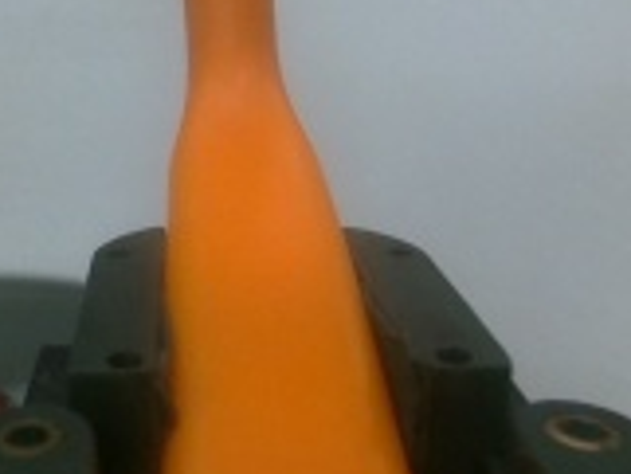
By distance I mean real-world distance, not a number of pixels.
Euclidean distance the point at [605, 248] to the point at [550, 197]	2.5 centimeters
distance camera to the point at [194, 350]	8.5 centimeters
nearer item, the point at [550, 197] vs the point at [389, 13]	the point at [550, 197]
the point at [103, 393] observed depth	7.7 centimeters
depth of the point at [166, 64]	33.9 centimeters
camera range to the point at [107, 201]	25.7 centimeters
